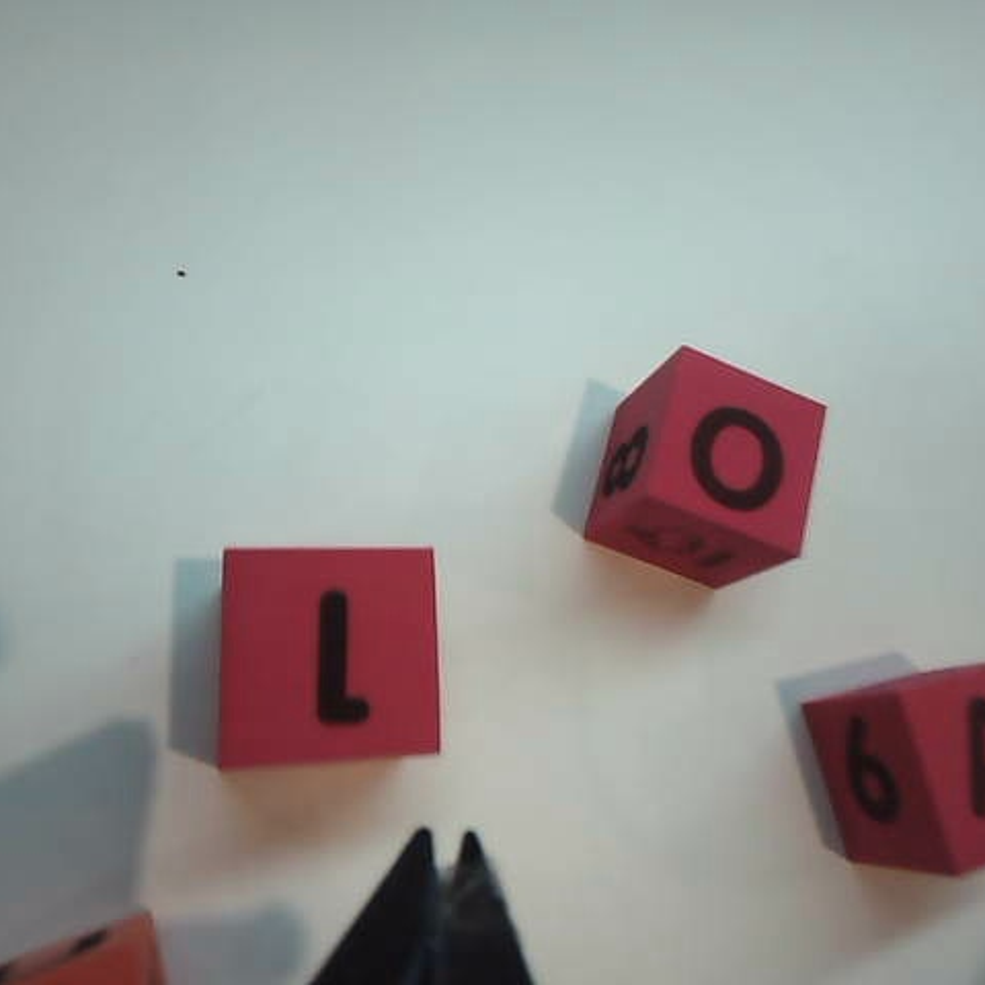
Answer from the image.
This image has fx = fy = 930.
### Would the tool's pointing direction hit within 40 millimetres of the pink-red block @ (x=711, y=456)?
No

